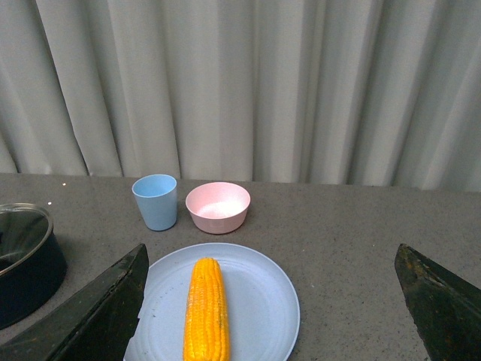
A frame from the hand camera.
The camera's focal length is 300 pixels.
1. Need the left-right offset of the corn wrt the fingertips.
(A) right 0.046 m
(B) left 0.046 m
B
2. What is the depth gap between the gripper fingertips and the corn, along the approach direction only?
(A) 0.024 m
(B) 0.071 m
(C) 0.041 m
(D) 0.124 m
D
